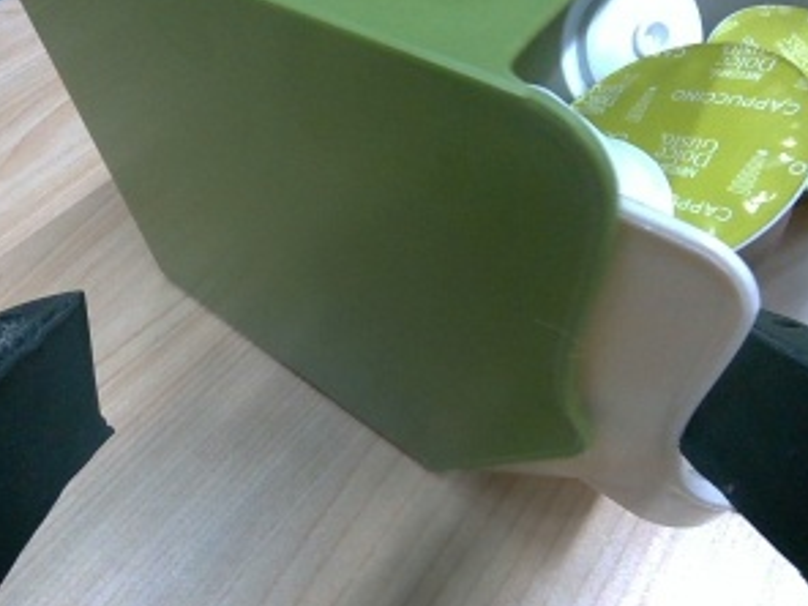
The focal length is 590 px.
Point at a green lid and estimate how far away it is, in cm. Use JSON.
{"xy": [716, 105], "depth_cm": 13.8}
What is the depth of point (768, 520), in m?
0.07
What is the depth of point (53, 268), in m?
0.23
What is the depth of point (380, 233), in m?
0.10
